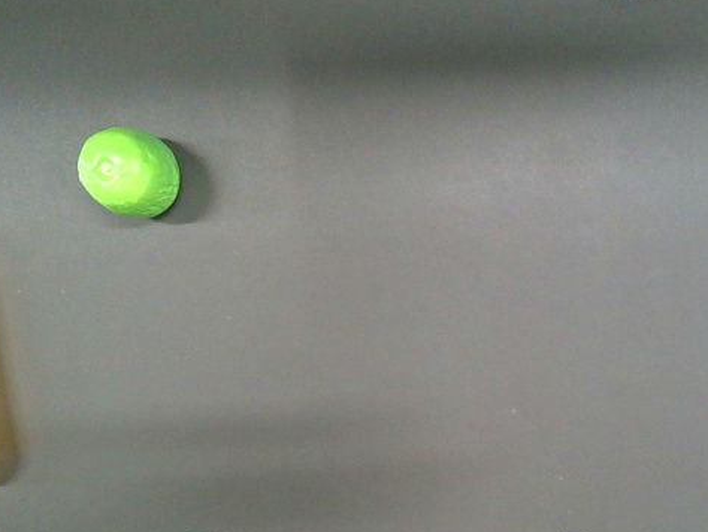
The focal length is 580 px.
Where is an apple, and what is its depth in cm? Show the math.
Location: (130, 171)
Edges: (123, 215), (135, 130)
Size in pixels = √((135 − 123)² + (215 − 130)²) = 86 px
Actual size ≈ 7.3 cm
Depth = focal length × actual size / size in pixels = 580 × 7.3 / 86 = 49.2 cm
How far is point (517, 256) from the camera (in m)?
0.541
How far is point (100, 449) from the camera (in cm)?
58.5
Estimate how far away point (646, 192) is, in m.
0.529
